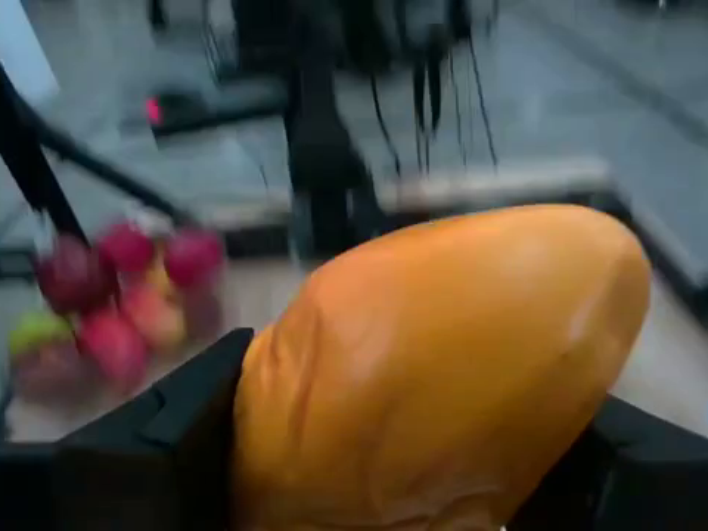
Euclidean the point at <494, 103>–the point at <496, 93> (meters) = 0.16
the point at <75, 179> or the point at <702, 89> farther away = point at <702, 89>
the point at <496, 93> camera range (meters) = 3.23
